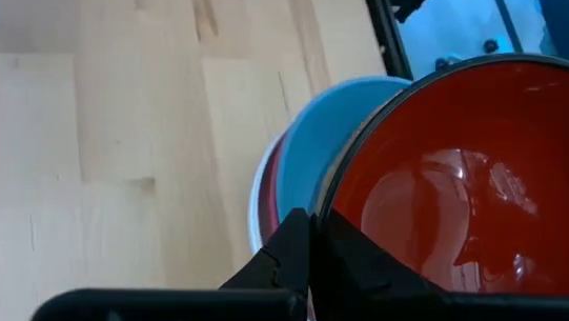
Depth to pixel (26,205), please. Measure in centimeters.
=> Close to 21.7cm.
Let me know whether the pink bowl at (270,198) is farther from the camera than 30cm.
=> Nope
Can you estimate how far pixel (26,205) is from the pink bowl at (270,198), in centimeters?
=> About 16.6cm, straight-line.
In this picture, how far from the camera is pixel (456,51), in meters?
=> 1.563m from the camera.
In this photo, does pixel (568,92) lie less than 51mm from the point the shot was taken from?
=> Nope
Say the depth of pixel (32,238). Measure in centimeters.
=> About 21.3cm.
